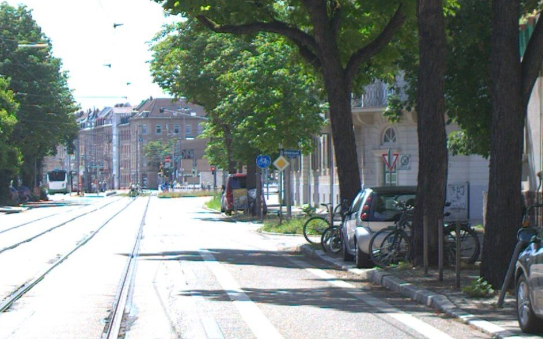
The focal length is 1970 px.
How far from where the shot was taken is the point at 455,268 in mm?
29509

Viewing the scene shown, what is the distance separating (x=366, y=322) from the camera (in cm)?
2064

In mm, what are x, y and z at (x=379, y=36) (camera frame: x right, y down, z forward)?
(2505, -3056, 45998)

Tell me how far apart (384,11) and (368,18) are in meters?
3.50

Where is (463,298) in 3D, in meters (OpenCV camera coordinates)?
(2.31, 1.55, 23.97)

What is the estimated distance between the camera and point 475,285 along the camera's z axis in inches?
999

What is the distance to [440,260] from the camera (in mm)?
31173

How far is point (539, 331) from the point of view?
19677mm

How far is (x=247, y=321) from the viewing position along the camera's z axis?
2032 cm

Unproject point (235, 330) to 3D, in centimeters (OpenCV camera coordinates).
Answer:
(-35, 156, 1927)

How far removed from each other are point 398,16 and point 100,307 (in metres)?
26.9

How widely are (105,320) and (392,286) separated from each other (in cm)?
776

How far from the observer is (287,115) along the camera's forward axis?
67.5 metres

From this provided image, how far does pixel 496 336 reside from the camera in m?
19.3

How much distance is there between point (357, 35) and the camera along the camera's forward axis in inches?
1768
